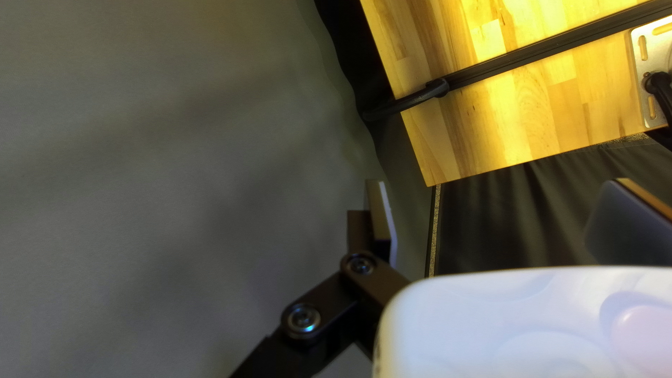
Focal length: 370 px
Question: By what amount is the surface at x=564, y=26 deeper than the surface at x=630, y=304?
(A) 39.5 cm
(B) 65.6 cm
(C) 23.8 cm
Answer: (A)

Question: I'm trying to figure out if the surface at x=443, y=246 or the dark curtain at x=175, y=140 is closer to the camera. Which?
(A) the dark curtain at x=175, y=140
(B) the surface at x=443, y=246
Answer: (A)

Question: Guess how far the surface at x=30, y=193 is from the lens.
(A) 2.5 cm
(B) 5.3 cm
(C) 10.9 cm
(D) 22.6 cm
Answer: (D)

Question: Give me the range from the camera to the surface at x=263, y=51.
(A) 28.2 cm
(B) 48.3 cm
Answer: (B)

Question: What's the depth of the surface at x=522, y=156 in this frame?
(A) 55.6 cm
(B) 26.0 cm
Answer: (A)

Question: What's the camera depth reading for the surface at x=389, y=339?
(A) 4.4 cm
(B) 7.0 cm
Answer: (B)

